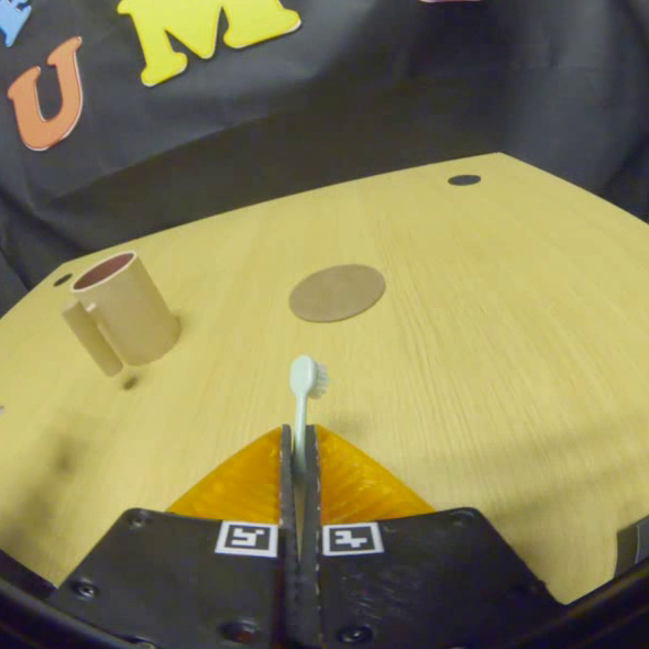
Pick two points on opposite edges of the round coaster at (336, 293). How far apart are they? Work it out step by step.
Real size ≈ 9.5 cm
Edges: (289, 305), (384, 281)
Size in the image = √((384 - 289)² + (305 - 281)²) = 98 px
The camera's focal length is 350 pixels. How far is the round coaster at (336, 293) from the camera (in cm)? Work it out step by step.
Distance = focal length × real size / size in the image = 350 × 9.5 / 98 = 33.9 cm
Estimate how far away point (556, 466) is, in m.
0.12
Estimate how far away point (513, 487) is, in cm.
12.4
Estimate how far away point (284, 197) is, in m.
0.68
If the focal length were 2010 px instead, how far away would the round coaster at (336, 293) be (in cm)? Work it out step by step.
Distance = focal length × real size / size in the image = 2010 × 9.5 / 98 = 194.8 cm
